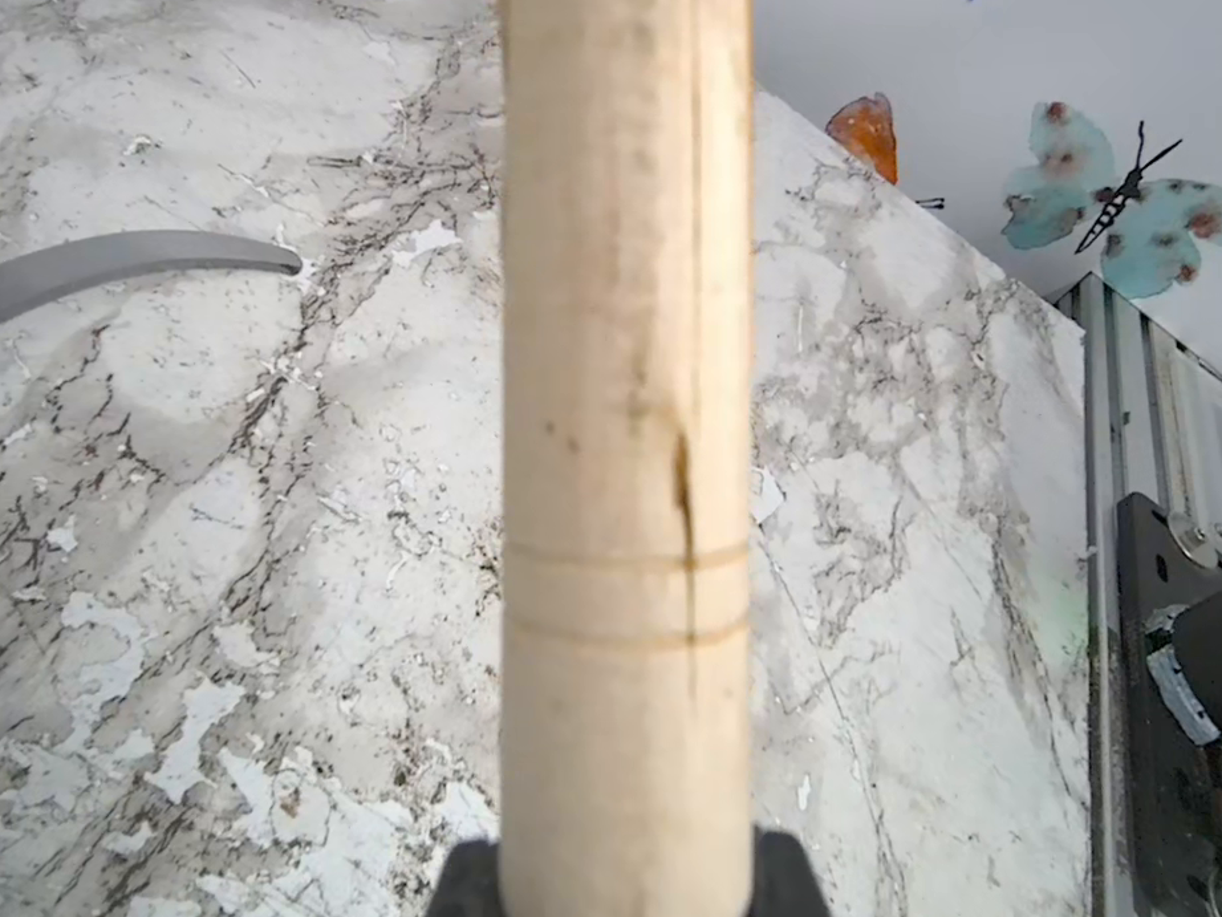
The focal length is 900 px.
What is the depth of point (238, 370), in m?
0.27
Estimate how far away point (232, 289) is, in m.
0.28
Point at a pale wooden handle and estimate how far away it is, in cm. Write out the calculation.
Pixel: (626, 227)
Opposite edges: (504, 355), (750, 355)
Apparent span = 750 − 504 = 246 px
Physical span ≈ 2.0 cm
Distance from the camera = focal length × physical span / apparent span = 900 × 2.0 / 246 = 7.3 cm
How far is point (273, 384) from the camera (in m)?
0.27
